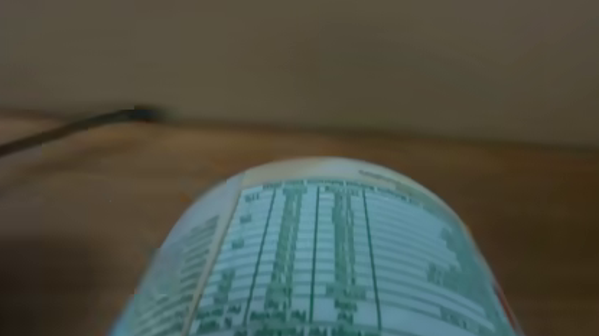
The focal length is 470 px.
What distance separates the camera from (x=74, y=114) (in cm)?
26.8

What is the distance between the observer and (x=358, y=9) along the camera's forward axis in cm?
22.6

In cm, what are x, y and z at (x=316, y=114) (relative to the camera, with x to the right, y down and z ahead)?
(1.2, -3.4, 30.5)

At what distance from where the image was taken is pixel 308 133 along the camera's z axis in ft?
1.044

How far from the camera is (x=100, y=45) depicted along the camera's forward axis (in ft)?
0.738

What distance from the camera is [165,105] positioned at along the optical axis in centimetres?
27.5

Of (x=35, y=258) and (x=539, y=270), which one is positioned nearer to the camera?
(x=35, y=258)

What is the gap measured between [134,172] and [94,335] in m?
0.089

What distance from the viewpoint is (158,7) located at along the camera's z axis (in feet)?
0.690

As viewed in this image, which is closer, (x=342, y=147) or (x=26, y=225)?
(x=26, y=225)

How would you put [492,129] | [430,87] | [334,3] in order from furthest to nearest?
[492,129] > [430,87] > [334,3]

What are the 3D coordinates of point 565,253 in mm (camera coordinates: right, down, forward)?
(199, 64, 340)

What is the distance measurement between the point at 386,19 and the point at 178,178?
14.3 cm

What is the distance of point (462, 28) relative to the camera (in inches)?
9.75

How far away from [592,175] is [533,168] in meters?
0.068

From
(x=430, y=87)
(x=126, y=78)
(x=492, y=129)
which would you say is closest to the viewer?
(x=126, y=78)

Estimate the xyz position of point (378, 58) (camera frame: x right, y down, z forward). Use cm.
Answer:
(4.4, -6.1, 26.1)

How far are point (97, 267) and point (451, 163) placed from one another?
0.248 meters

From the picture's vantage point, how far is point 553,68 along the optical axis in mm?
293

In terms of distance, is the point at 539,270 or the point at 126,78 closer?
the point at 126,78

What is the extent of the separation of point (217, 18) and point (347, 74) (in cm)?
8.4

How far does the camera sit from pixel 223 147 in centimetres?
29.1
